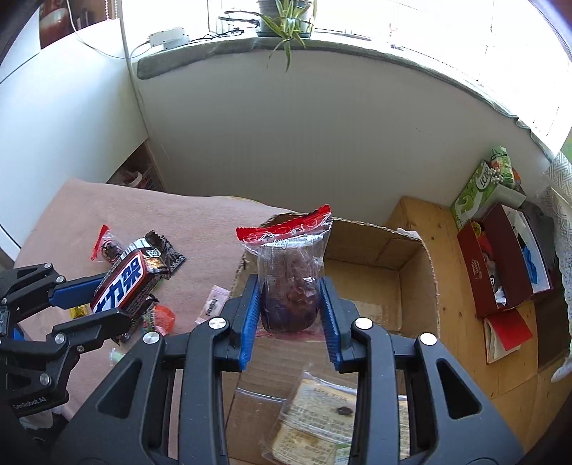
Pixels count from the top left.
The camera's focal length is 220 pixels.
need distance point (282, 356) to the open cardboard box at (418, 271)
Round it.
~16 centimeters
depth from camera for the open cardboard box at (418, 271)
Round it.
~19 centimeters
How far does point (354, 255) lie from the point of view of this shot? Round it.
~24 centimeters
